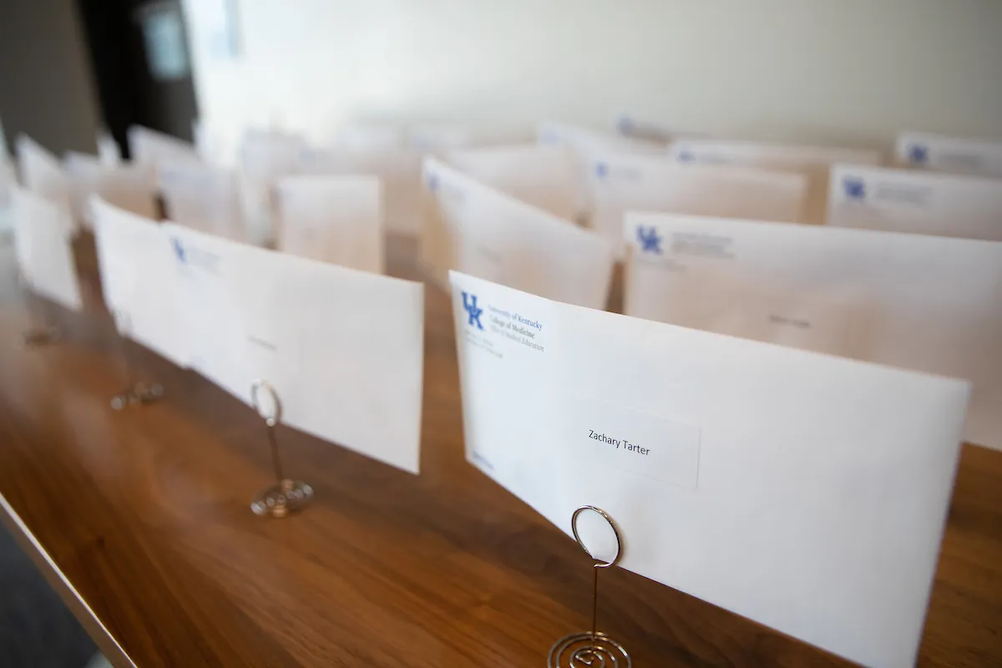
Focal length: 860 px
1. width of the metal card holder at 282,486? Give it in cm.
about 2.9cm
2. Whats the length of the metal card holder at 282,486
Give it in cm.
about 8.9cm
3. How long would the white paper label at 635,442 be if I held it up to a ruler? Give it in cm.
about 6.0cm
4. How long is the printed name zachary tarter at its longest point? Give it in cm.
about 2.9cm
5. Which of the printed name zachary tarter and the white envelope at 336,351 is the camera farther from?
the white envelope
